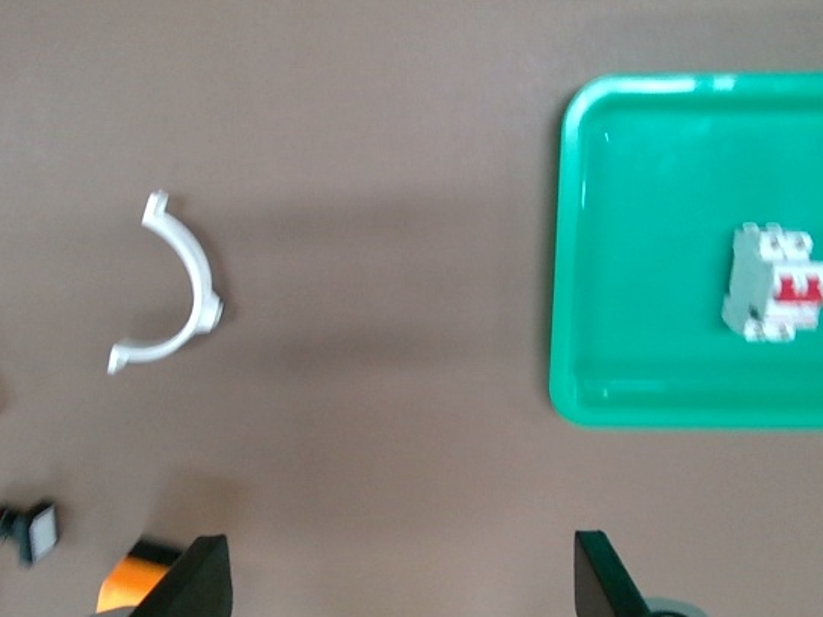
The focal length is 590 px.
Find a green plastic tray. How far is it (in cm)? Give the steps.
Pixel: (673, 161)
Opposite edges: (736, 74), (736, 425)
Apparent size = 425 - 74 = 351 px
Physical size: about 26.5 cm
Depth = focal length * physical size / apparent size = 590 * 26.5 / 351 = 44.5 cm
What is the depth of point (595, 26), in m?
0.41
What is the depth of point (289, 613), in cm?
57.8
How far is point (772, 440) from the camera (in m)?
0.50
